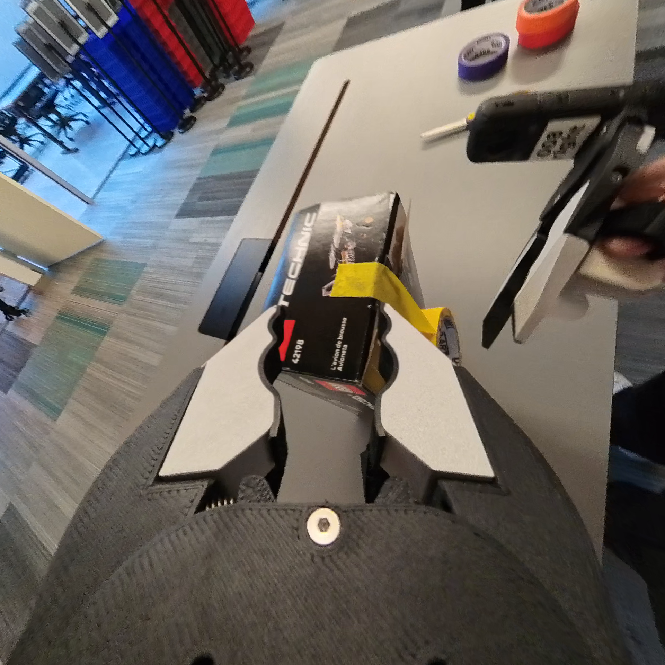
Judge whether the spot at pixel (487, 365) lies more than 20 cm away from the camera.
yep

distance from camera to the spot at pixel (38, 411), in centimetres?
207.6 cm

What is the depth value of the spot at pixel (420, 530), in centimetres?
4.9 cm

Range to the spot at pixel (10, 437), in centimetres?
208.2 cm

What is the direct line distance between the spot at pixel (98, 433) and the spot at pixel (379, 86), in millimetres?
2257 mm

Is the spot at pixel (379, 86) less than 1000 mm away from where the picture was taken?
yep

